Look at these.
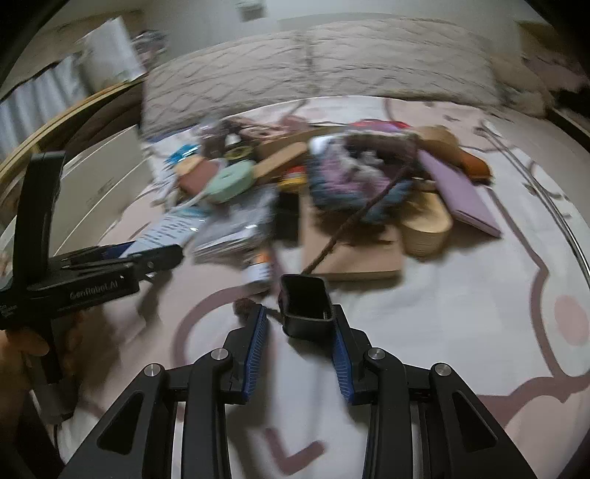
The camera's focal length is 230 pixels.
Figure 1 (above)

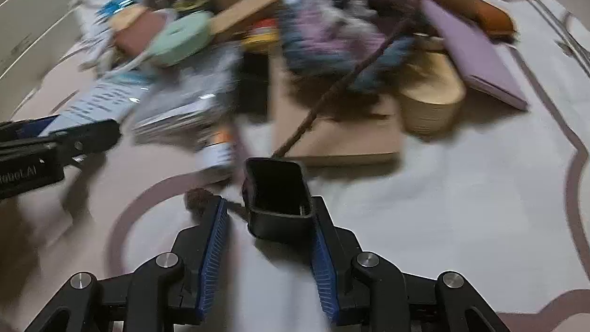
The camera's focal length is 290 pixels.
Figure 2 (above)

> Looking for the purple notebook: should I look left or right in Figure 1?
Right
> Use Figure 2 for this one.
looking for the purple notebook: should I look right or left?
Right
